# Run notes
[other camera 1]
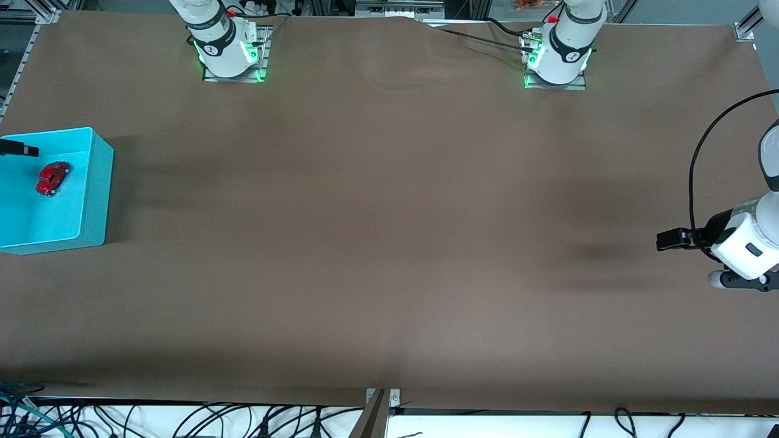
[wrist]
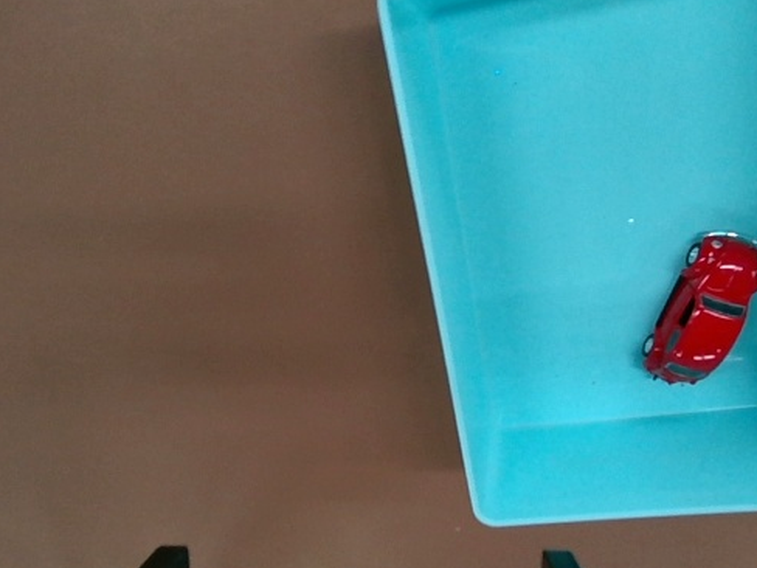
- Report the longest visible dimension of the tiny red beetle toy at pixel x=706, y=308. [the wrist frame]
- 104 mm
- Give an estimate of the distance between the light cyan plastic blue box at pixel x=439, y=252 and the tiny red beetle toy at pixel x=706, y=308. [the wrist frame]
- 179 mm
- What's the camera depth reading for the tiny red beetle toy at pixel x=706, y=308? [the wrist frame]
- 379 mm
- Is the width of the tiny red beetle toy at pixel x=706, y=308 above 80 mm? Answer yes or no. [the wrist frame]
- no
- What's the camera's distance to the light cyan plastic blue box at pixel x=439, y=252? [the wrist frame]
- 336 mm
